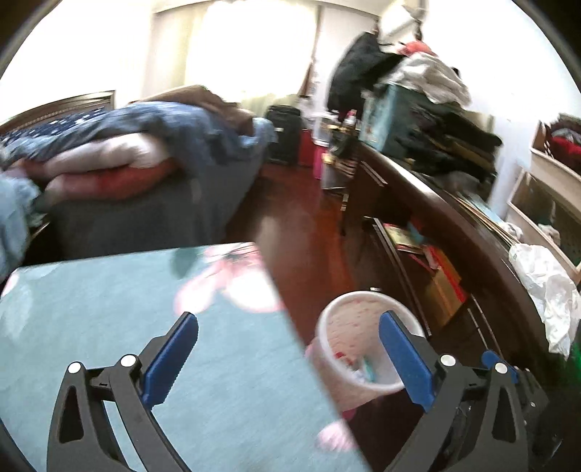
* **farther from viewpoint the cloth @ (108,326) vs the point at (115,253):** point at (115,253)
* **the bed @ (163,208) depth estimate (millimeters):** 481
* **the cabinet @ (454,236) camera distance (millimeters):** 398
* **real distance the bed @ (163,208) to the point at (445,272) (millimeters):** 759
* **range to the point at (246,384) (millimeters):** 194
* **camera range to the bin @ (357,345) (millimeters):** 532
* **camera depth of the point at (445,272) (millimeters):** 499
